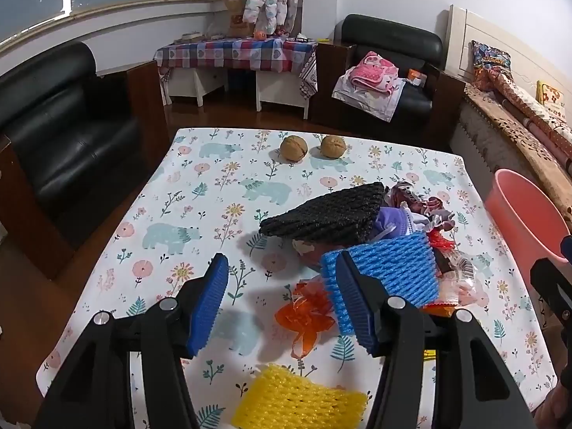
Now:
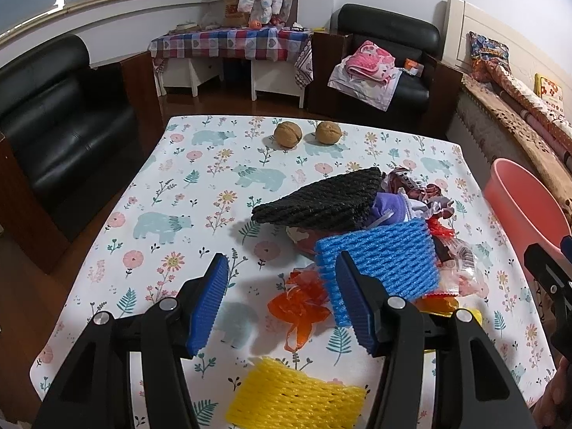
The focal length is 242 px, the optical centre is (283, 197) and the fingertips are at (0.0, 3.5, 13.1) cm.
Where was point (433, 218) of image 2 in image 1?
[435, 231]
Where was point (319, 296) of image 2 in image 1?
[324, 306]
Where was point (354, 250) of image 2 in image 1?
[357, 263]
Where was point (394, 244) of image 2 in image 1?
[396, 257]
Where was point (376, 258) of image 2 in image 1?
[379, 270]
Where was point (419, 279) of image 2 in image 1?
[419, 290]
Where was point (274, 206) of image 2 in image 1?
[281, 220]
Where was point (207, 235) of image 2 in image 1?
[215, 246]
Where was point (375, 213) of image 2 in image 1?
[378, 226]
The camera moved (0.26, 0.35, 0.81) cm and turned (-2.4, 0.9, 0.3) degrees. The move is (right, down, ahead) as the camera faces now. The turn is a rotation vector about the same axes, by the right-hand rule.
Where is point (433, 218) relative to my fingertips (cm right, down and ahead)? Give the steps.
In image 1: (435, 231)
Lens distortion: too large to triangulate
Depth ≈ 20.4 cm
Right of the camera ≈ 14.8 cm
Down from the camera ≈ 2.1 cm
Offset = (right, down, depth) - fingertips = (14.8, 2.1, 20.4) - (0.0, 3.5, 13.1) = (14.8, -1.4, 7.3) cm
If I closed now, would that point be between the fingertips? no
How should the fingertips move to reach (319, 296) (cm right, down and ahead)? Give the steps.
In image 1: (324, 306)
Lens distortion: small
With the camera's turn undone = (324, 306) rotated by (2.4, -0.9, -0.3) degrees = (320, 294)
Parallax in y = 294 - 296 = -2 px, too small to triangulate
Depth ≈ 14.4 cm
Right of the camera ≈ 2.3 cm
Down from the camera ≈ 6.3 cm
Offset = (right, down, depth) - fingertips = (2.3, 6.3, 14.4) - (0.0, 3.5, 13.1) = (2.3, 2.8, 1.3) cm
If I closed now, would that point be between the fingertips? no
